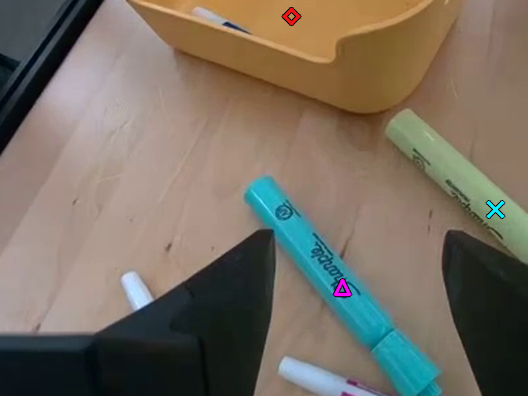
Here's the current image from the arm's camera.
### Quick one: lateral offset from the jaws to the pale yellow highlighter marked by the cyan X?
right: 69 mm

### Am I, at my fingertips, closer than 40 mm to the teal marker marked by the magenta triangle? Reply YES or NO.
NO

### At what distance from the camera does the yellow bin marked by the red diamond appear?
278 mm

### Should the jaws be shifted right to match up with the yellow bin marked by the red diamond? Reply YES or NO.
NO

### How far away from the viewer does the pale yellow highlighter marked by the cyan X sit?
190 mm

